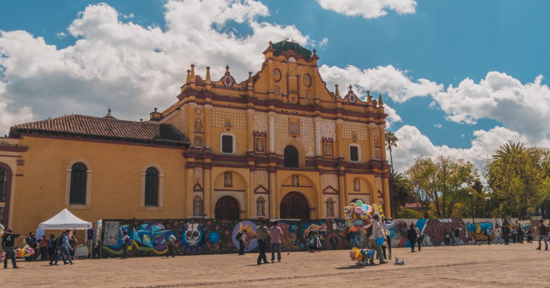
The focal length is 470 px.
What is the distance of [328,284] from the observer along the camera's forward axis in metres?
10.6

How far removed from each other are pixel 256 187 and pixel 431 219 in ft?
42.9

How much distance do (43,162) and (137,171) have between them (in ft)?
18.9

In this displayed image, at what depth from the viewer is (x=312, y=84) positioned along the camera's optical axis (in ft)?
133

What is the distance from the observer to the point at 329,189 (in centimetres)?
3888

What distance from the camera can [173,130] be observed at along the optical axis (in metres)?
36.2

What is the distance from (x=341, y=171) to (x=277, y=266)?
23.3m

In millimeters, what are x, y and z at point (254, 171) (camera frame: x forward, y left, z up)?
(36062, 1585, -2073)

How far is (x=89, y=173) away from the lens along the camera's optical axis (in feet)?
100

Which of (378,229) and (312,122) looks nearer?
(378,229)

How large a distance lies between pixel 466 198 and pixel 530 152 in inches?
378

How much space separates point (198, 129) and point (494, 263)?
2384 centimetres

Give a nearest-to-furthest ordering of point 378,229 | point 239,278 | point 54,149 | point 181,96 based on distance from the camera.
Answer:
point 239,278 → point 378,229 → point 54,149 → point 181,96

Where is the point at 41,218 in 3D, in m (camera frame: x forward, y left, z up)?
(28.47, 14.04, -4.50)

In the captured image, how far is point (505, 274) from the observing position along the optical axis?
38.7ft

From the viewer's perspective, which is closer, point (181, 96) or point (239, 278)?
point (239, 278)

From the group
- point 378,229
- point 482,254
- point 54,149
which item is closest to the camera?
point 378,229

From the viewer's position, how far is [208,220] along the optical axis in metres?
27.5

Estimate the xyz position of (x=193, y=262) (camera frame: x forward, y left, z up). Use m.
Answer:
(20.70, 3.55, -5.15)

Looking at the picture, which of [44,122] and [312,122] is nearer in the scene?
[44,122]

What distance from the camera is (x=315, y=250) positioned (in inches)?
1130

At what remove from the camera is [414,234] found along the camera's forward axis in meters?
25.3

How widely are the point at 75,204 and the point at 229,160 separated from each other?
1107 centimetres
